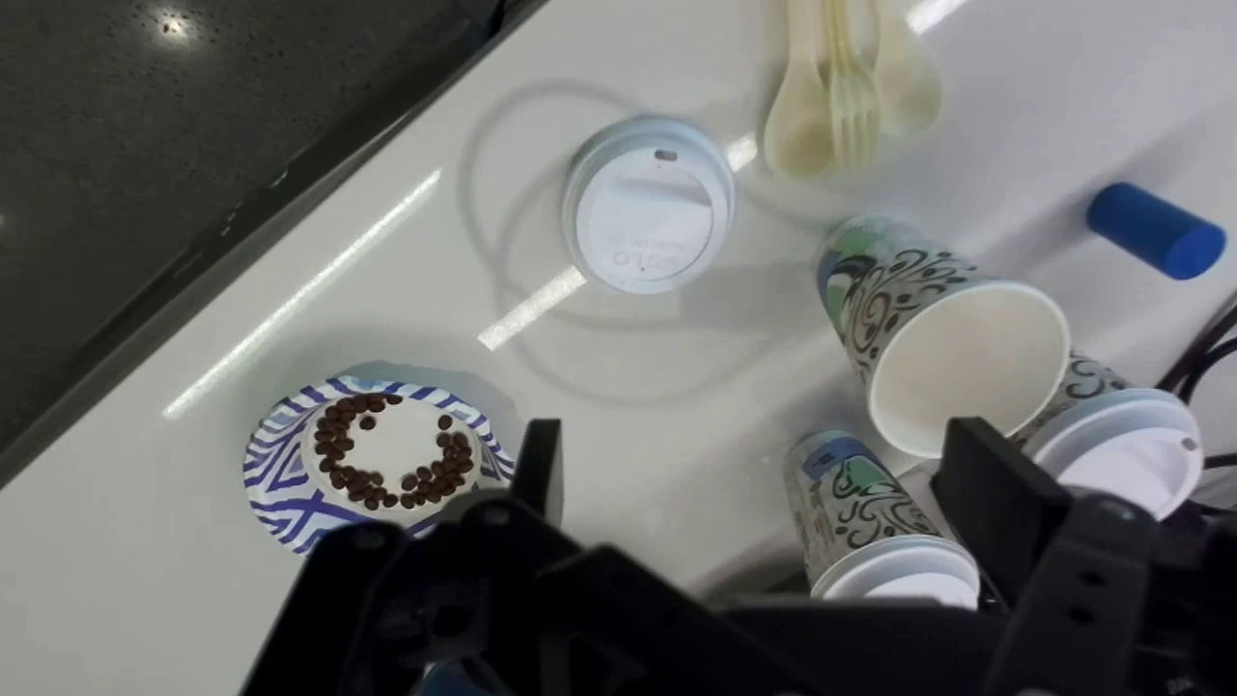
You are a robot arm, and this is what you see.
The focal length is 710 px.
[request] If someone looked at this image through the back of the sheet, on which side of the blue cylinder seen at (1157, 230) would they see the lid seen at (650, 180), left or right?
[reply] right
[request] If a cursor that belongs on the blue cylinder seen at (1157, 230) sat on the lid seen at (650, 180) instead, which way would it be off, right or left?
[reply] left
